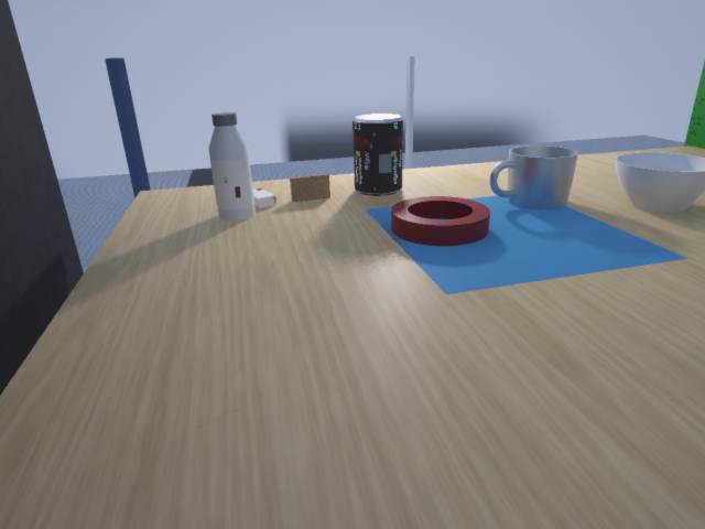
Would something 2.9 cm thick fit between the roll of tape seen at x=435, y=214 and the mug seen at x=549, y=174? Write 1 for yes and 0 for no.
1
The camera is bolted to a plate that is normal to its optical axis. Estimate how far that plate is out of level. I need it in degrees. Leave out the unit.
66
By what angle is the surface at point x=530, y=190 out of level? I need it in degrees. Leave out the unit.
85
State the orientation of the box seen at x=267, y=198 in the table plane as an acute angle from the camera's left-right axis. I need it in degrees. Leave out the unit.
57
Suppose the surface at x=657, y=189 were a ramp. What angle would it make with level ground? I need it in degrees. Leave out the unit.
65
